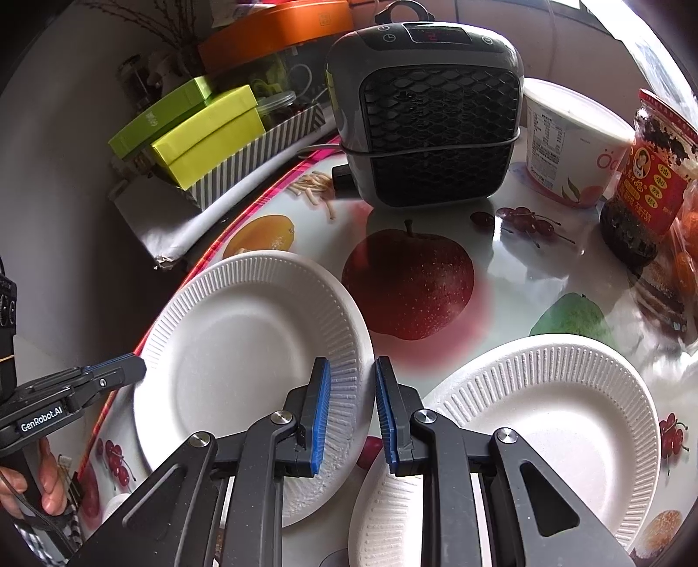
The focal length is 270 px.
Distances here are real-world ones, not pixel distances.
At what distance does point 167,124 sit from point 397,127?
0.31 meters

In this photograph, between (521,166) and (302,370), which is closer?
(302,370)

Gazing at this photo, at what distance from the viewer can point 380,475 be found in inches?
3.51

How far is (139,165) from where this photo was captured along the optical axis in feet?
1.66

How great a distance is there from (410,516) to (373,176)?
0.18m

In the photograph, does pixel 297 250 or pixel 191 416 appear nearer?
pixel 191 416

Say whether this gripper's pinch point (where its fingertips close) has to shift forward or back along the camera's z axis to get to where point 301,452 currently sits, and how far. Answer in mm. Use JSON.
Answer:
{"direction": "back", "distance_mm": 62}

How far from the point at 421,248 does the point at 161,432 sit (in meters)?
0.22

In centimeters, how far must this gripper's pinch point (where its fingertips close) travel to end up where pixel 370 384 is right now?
1.7

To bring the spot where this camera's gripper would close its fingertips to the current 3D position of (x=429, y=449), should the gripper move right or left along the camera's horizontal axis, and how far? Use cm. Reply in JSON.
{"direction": "right", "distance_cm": 2.3}

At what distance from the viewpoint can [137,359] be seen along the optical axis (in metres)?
0.14

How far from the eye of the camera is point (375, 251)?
179mm

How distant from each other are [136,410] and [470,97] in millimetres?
284

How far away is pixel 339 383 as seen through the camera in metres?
0.12

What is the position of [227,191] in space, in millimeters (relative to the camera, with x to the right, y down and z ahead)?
(-151, -131, 293)

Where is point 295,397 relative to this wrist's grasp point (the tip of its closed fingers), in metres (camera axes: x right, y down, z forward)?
(-0.021, 0.001, -0.036)

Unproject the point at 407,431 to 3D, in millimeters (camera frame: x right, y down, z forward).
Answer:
(18, 42, 74)

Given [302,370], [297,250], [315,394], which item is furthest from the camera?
[297,250]

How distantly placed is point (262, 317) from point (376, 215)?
0.11 m

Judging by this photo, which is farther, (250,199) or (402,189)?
(250,199)

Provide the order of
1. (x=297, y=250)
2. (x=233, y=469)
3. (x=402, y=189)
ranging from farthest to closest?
(x=297, y=250), (x=402, y=189), (x=233, y=469)

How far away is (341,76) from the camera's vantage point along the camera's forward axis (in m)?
0.10

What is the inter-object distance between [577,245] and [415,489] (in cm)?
19.6

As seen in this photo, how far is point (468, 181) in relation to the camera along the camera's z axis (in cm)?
15.6

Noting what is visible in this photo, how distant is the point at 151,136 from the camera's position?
231mm

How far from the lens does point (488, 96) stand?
100 mm

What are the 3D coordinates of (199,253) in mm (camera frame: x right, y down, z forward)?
(-190, -54, 301)
